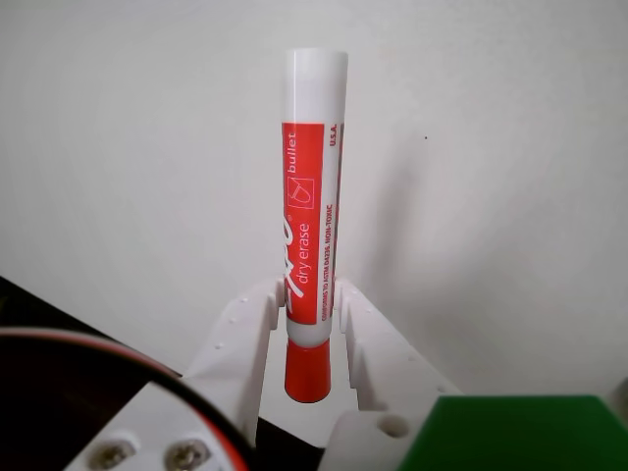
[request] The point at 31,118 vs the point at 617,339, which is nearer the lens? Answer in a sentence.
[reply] In the comparison between the point at 31,118 and the point at 617,339, the closer to the camera is the point at 617,339.
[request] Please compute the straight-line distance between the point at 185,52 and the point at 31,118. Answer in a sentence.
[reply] The direct distance between the point at 185,52 and the point at 31,118 works out to 16.4 cm.
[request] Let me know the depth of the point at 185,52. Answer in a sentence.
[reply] The point at 185,52 sits 23.9 cm from the camera.
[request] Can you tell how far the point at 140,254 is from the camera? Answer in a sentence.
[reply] Relative to the camera, the point at 140,254 sits at a depth of 31.0 cm.
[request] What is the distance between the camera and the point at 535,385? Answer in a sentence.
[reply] The distance from the camera to the point at 535,385 is 25.2 cm.
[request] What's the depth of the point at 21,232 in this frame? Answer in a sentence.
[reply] Judging by eye, the point at 21,232 is 34.1 cm from the camera.
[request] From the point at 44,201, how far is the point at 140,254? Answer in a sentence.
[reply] The point at 44,201 and the point at 140,254 sit about 10.8 cm from each other.
